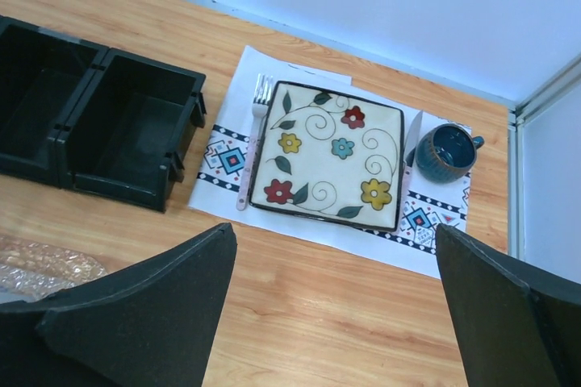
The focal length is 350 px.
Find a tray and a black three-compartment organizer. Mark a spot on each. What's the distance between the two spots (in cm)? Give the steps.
Tray: pixel (327, 169), depth ≈ 51.3 cm
Black three-compartment organizer: pixel (102, 106), depth ≈ 43.0 cm
Offset in the image plane ≈ 29.0 cm
Depth offset = 51.3 - 43.0 = 8.3 cm
Straight-line distance = √(offset in the image plane² + depth offset²) = √(29.0² + 8.3²) = 30.2 cm
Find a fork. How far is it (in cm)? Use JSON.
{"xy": [265, 80], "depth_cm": 54.7}
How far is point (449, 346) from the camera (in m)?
0.47
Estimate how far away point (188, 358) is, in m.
0.10
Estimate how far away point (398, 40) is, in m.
0.61
